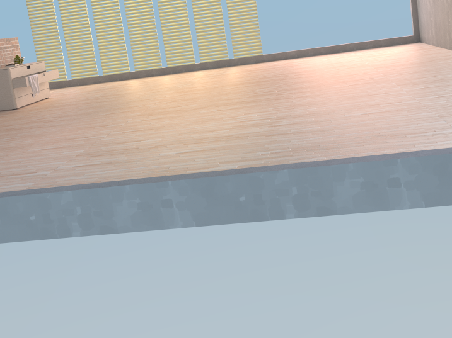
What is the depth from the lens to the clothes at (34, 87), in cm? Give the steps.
Opposite edges: (31, 74), (37, 95)
Physical size across the view ~ 31.8 cm
Size in the image = sqrt((37 - 31)**2 + (95 - 74)**2) = 22 px
Focal length ~ 560 px
Distance from the camera = focal length * physical size / size in the image = 560 * 31.8 / 22 = 809.5 cm
